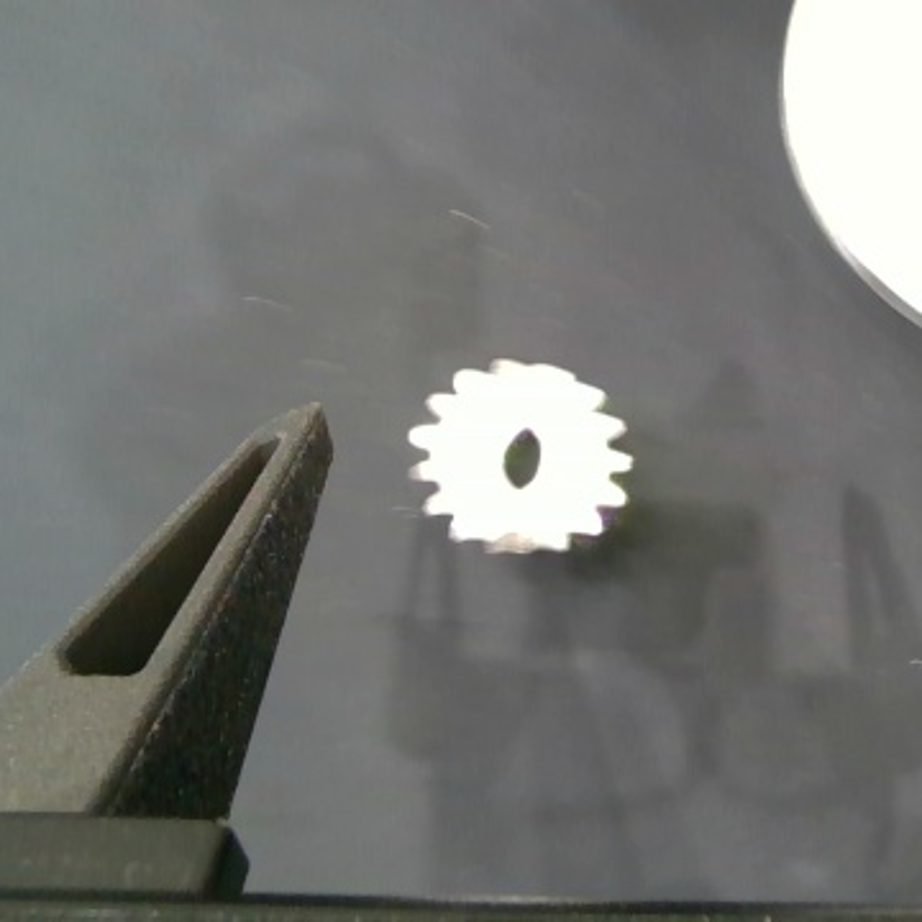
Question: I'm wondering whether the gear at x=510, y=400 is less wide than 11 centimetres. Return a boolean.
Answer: true

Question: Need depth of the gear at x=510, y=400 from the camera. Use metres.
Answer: about 0.180 metres

